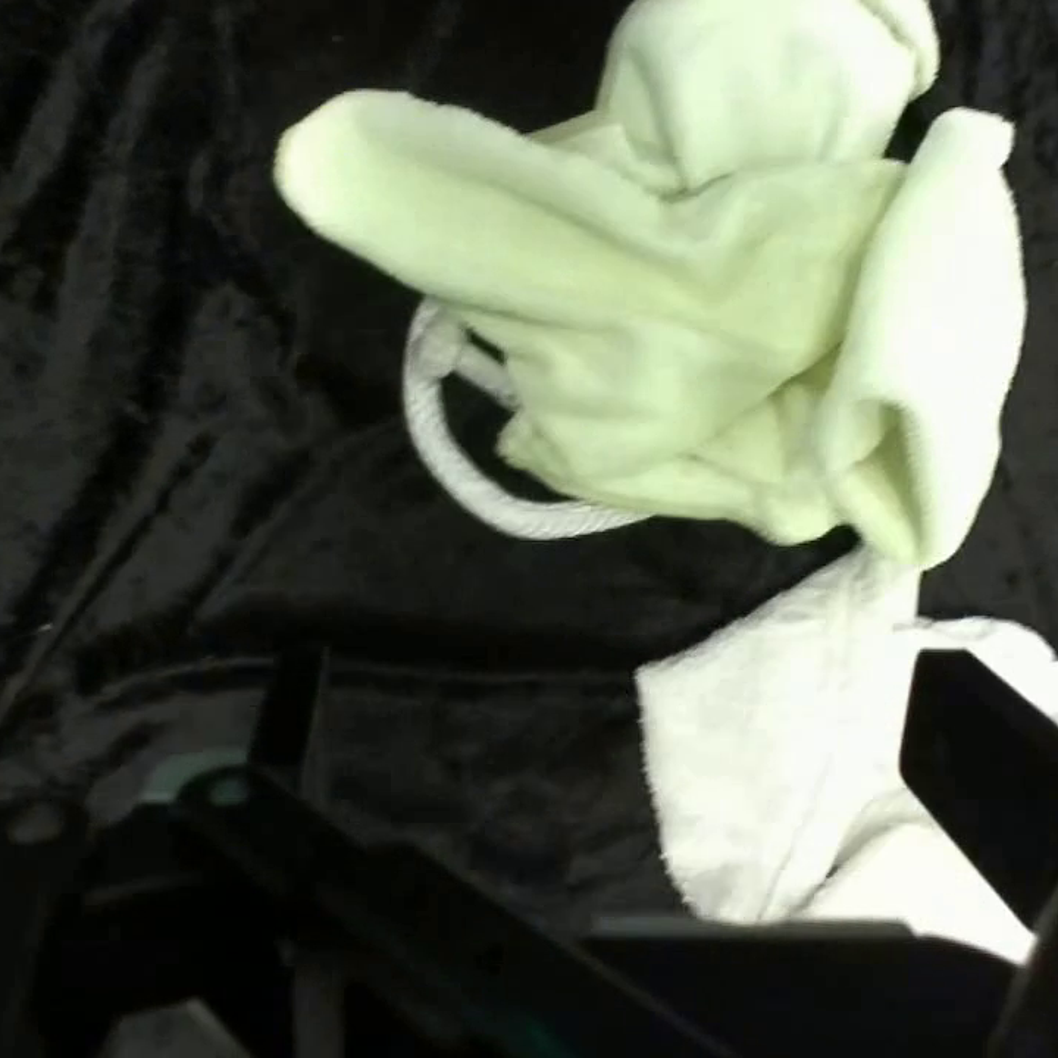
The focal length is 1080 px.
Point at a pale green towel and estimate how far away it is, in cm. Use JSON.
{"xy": [738, 288], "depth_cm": 31.8}
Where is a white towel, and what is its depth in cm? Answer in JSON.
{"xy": [803, 839], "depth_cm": 39.3}
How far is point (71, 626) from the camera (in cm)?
38.2
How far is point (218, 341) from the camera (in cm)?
38.0
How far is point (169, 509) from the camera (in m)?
0.383
